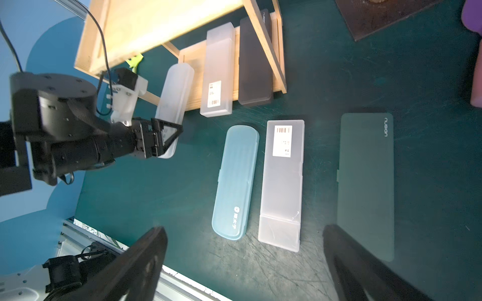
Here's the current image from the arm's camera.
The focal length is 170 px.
(1) Sideways, where's the black case located at (255, 68) compared to the fingertips? I need it in cm.
Solution: It's 2.7 centimeters to the right.
(2) The frosted barcode case located at (218, 79): how do the jaws need to move on all three axes to get there? I need it in cm.
Solution: 5.4 centimeters to the left, 3.5 centimeters up and 34.4 centimeters forward.
(3) how much left or right till im lined up with the dark green case located at (365, 171)
I need it in cm.
Solution: Probably 19.3 centimeters to the right.
(4) distance camera the black case located at (255, 68)
I need it in cm.
Solution: Somewhere near 35.6 centimeters.
(5) In the tool frame, where vertically is the black case located at (255, 68) compared with the gripper's line of pointing? I need it in cm.
Solution: Move 6.0 centimeters up.
(6) Determine the axial distance between the fingertips and the dark green case located at (365, 171). I need it in cm.
Solution: The dark green case located at (365, 171) is 15.5 centimeters ahead.
